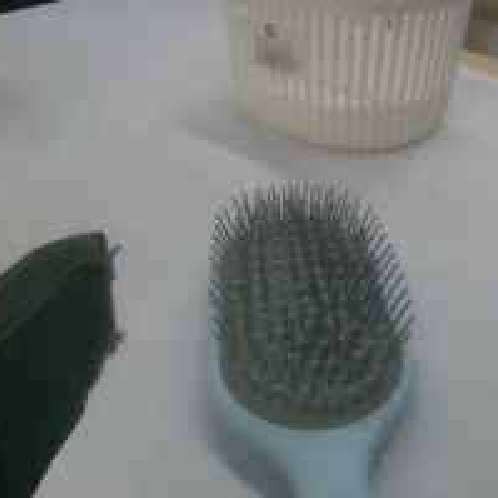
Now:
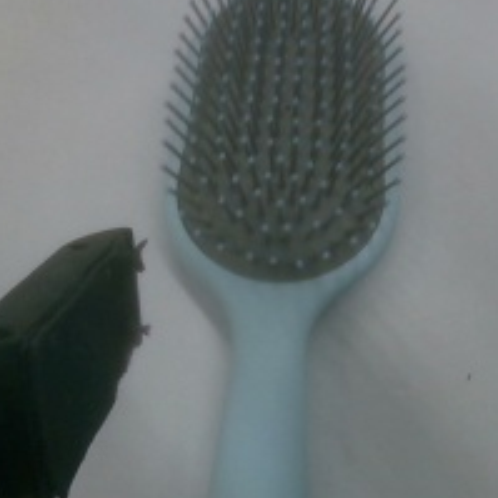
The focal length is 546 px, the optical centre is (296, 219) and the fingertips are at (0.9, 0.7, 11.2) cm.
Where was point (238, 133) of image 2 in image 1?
[271, 313]
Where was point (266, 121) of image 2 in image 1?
[294, 301]
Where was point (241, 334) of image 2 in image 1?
[300, 482]
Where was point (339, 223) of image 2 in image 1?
[369, 369]
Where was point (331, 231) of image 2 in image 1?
[365, 376]
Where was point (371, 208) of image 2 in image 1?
[393, 355]
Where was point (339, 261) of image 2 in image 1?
[378, 402]
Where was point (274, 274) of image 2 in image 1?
[322, 421]
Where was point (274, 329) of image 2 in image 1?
[332, 470]
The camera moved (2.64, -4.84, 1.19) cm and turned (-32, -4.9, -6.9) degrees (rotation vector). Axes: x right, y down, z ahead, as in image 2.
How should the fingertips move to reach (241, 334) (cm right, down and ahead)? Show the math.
In image 1: (300, 482)
Lens distortion: small
With the camera's turn undone = (300, 482) rotated by (32, 4.9, 6.9) degrees = (334, 161)
Disparity in y = 161 - 334 = -173 px
Pixels from centre = 161 - 219 = -58 px
Depth = (focal length · move down - pixels from centre · move ahead) / disparity = (546 · (-4.84) - (-58) · 1.19) / (-173) = (-2642.64 - (-69.02)) / (-173) = -2573.62 / (-173) = 14.9 cm
Right of the camera = (x - centre x) · depth / focal length = (241 - 296) · 14.9 / 546 = -1.5 cm
Down from the camera = (y - centre y) · depth / focal length = (334 - 219) · 14.9 / 546 = 3.1 cm
Offset = (right, down, depth) - fingertips = (-1.5, 3.1, 14.9) - (0.9, 0.7, 11.2) = (-2.4, 2.4, 3.7) cm
Between the fingers? no
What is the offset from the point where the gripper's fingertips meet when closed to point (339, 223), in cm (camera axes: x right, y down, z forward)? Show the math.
In image 1: (369, 369)
Lens distortion: small
With the camera's turn undone = (369, 369) rotated by (32, 4.9, 6.9) degrees = (418, 67)
Disparity in y = 67 - 223 = -156 px
Pixels from centre = 67 - 219 = -152 px
Depth = (focal length · move down - pixels from centre · move ahead) / disparity = (546 · (-4.84) - (-152) · 1.19) / (-156) = (-2642.64 - (-180.88)) / (-156) = -2461.76 / (-156) = 15.8 cm
Right of the camera = (x - centre x) · depth / focal length = (339 - 296) · 15.8 / 546 = 1.2 cm
Down from the camera = (y - centre y) · depth / focal length = (223 - 219) · 15.8 / 546 = 0.1 cm
Offset = (right, down, depth) - fingertips = (1.2, 0.1, 15.8) - (0.9, 0.7, 11.2) = (0.3, -0.6, 4.6) cm
Between the fingers? no
